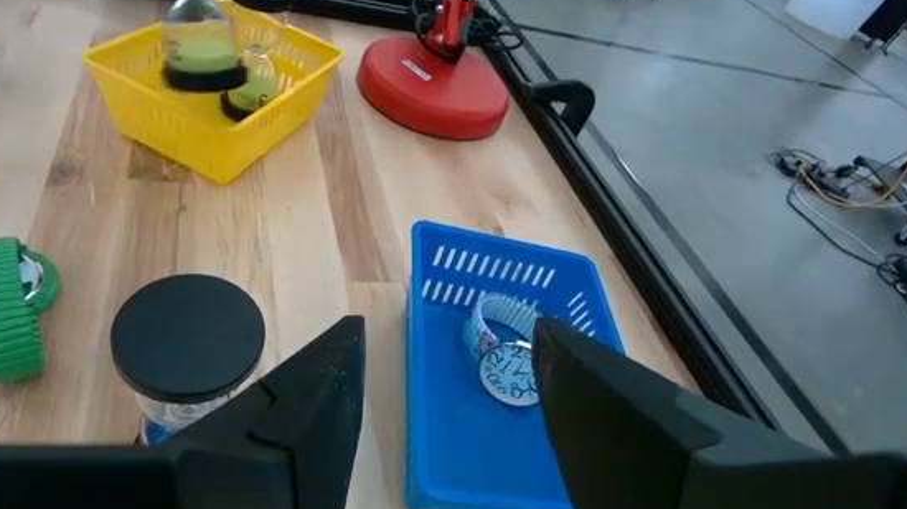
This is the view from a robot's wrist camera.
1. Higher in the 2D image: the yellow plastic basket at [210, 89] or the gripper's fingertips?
The yellow plastic basket at [210, 89]
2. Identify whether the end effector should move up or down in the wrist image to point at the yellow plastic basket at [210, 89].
Up
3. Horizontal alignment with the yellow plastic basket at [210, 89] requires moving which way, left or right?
Left
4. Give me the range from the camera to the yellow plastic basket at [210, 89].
28.0 centimeters
